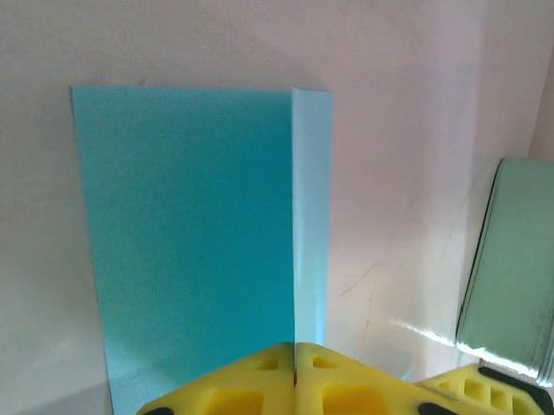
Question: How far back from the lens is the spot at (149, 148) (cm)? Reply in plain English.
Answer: The spot at (149, 148) appears at a camera distance of 9.9 cm.

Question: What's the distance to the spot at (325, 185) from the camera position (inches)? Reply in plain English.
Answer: The spot at (325, 185) sits 6.4 in from the camera.

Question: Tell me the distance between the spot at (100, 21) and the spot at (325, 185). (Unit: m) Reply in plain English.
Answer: Measured point to point, the spot at (100, 21) and the spot at (325, 185) are 0.101 m apart.

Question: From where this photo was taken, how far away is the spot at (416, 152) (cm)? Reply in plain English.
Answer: Seen from the camera, the spot at (416, 152) lies at a depth of 23.1 cm.

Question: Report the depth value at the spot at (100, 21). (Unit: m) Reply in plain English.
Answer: Looking through the camera, the spot at (100, 21) is about 0.084 m away.

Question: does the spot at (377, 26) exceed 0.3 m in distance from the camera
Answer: no

